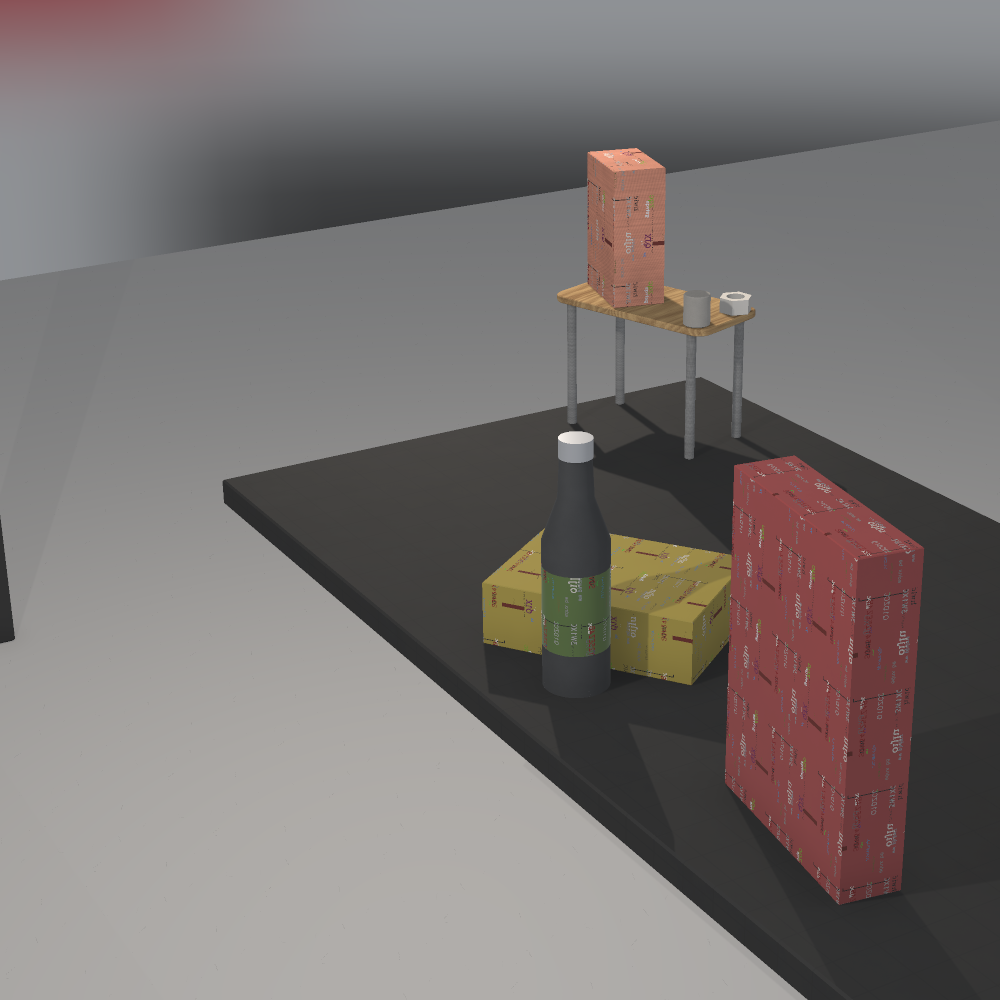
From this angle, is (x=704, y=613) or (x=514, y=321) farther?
(x=514, y=321)

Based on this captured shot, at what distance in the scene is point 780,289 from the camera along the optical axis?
5793mm

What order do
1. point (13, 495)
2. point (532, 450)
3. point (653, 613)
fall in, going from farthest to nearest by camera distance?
1. point (13, 495)
2. point (532, 450)
3. point (653, 613)

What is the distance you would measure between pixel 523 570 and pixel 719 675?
205mm

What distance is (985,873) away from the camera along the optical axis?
152.9 centimetres

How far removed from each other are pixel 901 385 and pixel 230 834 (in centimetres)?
244.9

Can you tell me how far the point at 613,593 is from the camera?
1.841m

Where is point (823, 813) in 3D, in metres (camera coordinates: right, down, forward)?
(0.235, 0.227, 1.495)

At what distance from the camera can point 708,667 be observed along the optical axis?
184.1cm

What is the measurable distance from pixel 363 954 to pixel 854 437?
7.294ft

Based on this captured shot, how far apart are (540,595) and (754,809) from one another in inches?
12.88

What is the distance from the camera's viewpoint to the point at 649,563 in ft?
6.232

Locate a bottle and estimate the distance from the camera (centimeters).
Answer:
[576,579], 174.8 centimeters

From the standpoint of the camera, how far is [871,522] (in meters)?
1.444

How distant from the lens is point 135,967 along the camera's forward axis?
2.880 m

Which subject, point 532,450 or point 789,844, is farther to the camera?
point 532,450

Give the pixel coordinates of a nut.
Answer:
(735,303)

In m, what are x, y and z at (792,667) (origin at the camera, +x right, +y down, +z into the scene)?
(0.214, 0.122, 1.507)

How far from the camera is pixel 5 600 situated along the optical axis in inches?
149.35
